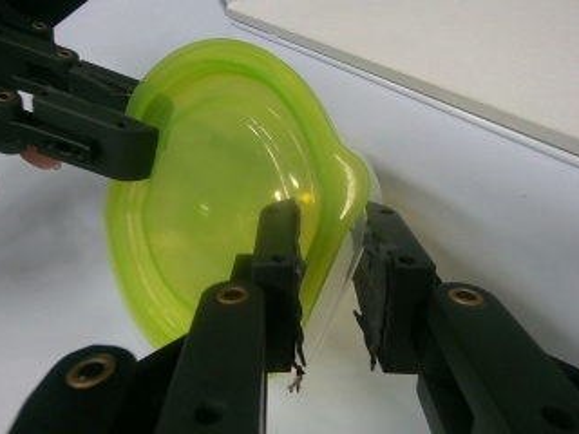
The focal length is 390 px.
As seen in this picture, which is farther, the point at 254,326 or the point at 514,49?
the point at 514,49

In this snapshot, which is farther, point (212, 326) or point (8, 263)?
point (8, 263)

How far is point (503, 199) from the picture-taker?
16.5cm

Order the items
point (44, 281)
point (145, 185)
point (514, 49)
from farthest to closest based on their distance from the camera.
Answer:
1. point (44, 281)
2. point (514, 49)
3. point (145, 185)

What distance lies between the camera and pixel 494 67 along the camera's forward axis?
181mm

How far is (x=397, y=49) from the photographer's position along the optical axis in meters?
0.21

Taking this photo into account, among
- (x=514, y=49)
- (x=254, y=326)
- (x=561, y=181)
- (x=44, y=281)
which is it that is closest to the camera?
(x=254, y=326)

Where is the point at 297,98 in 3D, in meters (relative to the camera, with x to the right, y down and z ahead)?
(0.002, -0.032, 0.105)

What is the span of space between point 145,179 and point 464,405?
4.63 inches

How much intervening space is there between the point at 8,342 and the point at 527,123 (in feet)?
0.93

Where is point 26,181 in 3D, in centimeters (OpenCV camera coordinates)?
(-19.3, -2.6, 28.4)

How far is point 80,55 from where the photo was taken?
35.3 centimetres

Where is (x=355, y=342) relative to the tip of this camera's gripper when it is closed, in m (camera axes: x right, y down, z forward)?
(0.018, 0.041, 0.044)

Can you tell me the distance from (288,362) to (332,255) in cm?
3.1

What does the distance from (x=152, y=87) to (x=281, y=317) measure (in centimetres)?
9.5

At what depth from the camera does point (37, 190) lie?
274mm

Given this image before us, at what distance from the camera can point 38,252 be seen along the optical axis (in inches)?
9.55

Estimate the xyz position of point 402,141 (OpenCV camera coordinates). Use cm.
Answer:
(5.6, -3.7, 19.6)

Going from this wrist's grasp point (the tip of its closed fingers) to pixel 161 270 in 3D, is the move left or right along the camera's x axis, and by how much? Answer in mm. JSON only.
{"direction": "left", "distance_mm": 53}

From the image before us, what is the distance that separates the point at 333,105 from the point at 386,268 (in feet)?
0.53

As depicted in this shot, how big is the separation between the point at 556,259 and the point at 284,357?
124 millimetres

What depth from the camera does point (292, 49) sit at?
258mm

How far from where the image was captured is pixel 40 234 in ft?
0.82

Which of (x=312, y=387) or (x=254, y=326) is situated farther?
(x=312, y=387)

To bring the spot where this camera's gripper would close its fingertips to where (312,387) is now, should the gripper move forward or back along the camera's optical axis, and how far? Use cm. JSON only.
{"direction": "forward", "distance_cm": 4.0}

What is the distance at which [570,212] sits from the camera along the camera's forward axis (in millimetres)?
154

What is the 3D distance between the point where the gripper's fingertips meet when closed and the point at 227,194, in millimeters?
35
